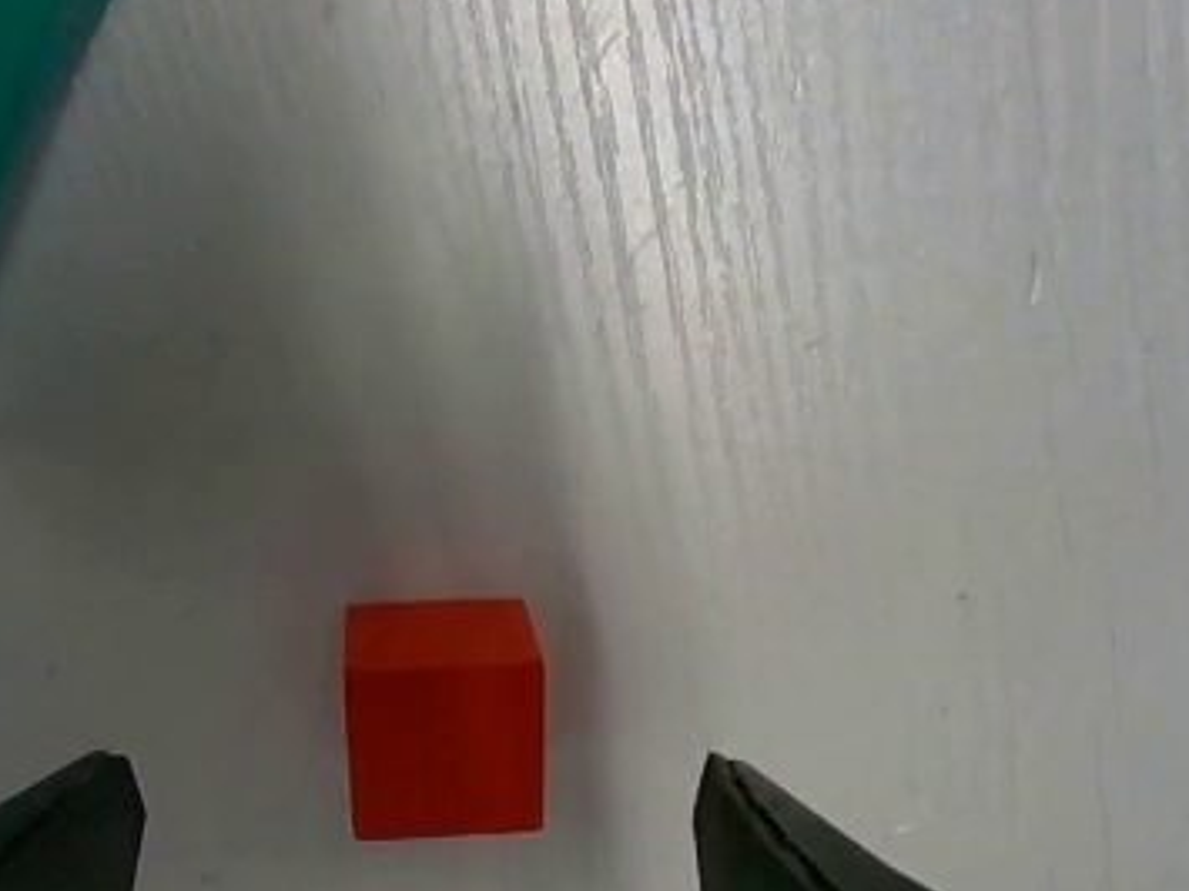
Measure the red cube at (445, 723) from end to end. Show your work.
Physical size ~ 3.2 cm
Edges: (445, 604), (445, 835)
Size in the image = 835 - 604 = 231 px
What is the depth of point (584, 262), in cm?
16.8
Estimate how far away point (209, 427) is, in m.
0.17
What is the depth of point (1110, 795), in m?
0.20
